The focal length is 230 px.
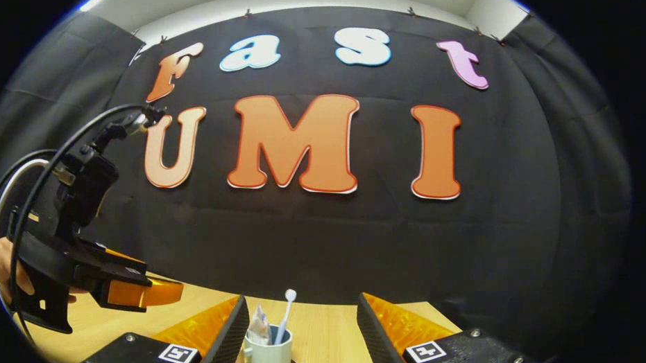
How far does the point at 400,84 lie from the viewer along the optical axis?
62.5cm

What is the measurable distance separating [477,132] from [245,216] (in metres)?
0.83

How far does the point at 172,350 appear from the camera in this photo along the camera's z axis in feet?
0.15

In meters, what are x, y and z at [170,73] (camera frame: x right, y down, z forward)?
(-0.632, -0.563, 0.678)

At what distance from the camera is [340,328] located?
45.4 cm

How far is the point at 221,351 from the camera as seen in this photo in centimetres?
6.5

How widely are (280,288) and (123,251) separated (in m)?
0.75

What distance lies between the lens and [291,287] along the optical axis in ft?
2.03

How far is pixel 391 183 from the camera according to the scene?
0.61 metres

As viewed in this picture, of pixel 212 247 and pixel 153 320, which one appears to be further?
pixel 212 247

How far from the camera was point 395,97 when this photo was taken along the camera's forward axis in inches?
24.52

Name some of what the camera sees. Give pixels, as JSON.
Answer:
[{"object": "toothbrush", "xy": [284, 314]}, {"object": "toothpaste", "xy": [259, 330]}]

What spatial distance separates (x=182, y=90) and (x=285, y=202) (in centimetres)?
64.6

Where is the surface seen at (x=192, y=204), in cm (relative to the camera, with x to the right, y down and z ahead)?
(-42.9, 7.9, 63.6)

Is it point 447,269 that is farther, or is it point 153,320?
point 447,269

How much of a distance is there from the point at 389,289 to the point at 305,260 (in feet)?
0.98

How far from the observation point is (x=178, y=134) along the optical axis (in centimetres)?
65.1
